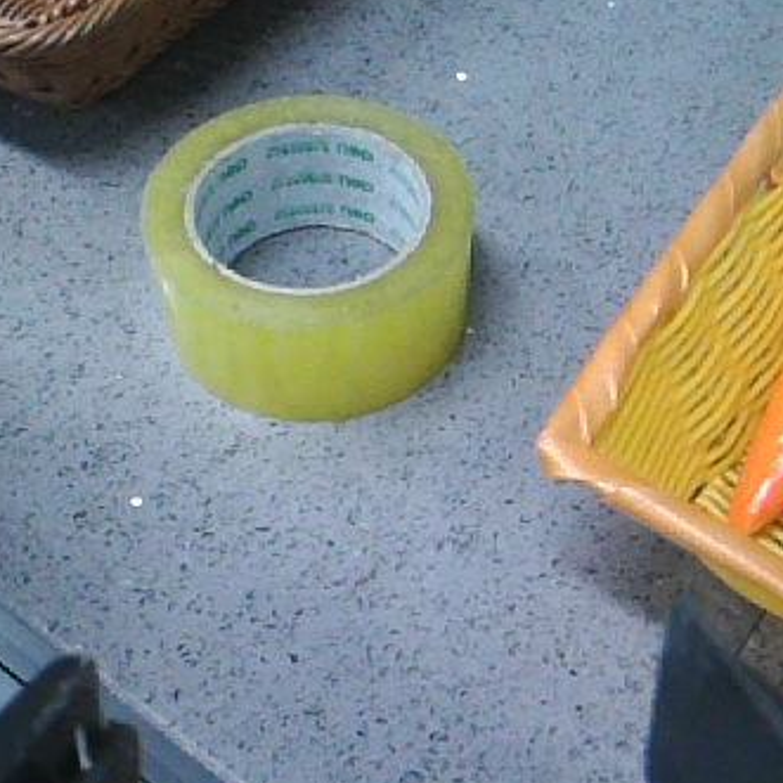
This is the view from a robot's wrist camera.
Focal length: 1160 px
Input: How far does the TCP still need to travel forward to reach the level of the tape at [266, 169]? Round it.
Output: 32 cm
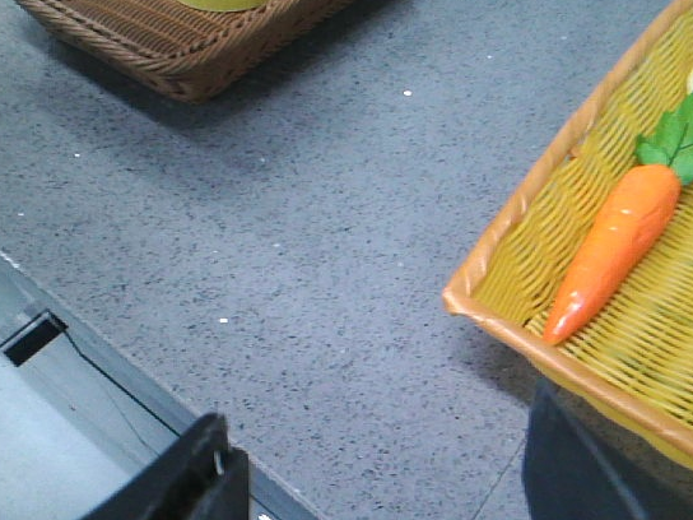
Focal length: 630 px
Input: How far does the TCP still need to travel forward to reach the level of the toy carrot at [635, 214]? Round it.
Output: 26 cm
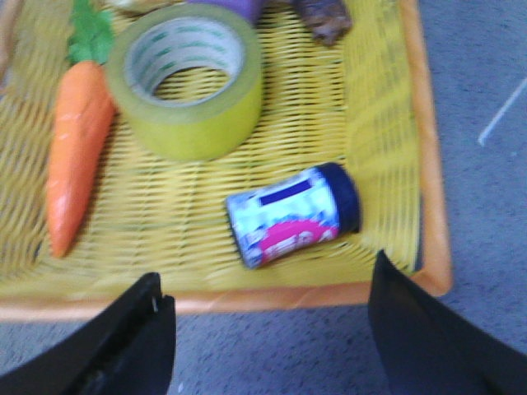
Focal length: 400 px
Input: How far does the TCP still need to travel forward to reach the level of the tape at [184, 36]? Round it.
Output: 24 cm
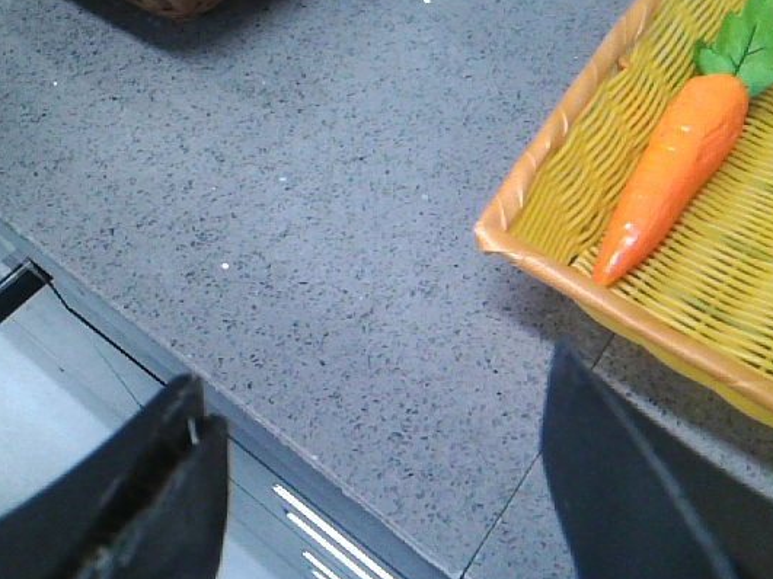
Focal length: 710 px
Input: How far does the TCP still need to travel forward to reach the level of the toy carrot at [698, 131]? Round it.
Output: 26 cm
